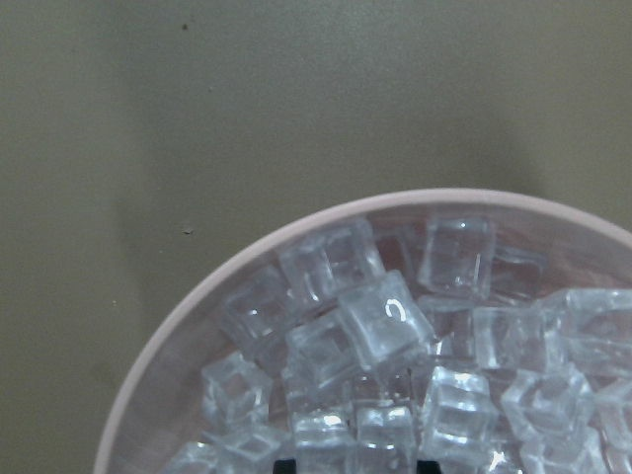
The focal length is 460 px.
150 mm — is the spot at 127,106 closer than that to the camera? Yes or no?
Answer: no
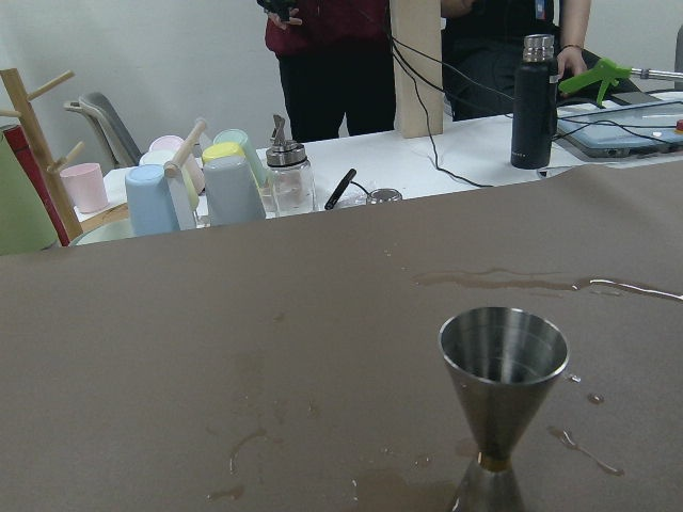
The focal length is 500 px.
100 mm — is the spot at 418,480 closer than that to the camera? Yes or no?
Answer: no
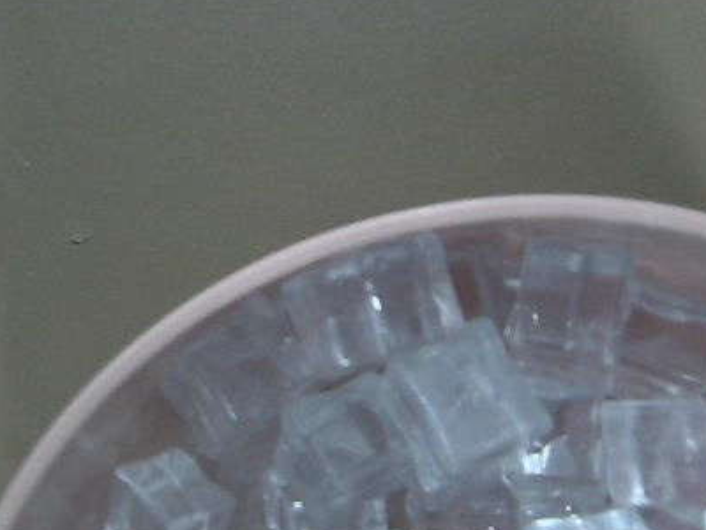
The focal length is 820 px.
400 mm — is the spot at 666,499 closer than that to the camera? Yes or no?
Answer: yes
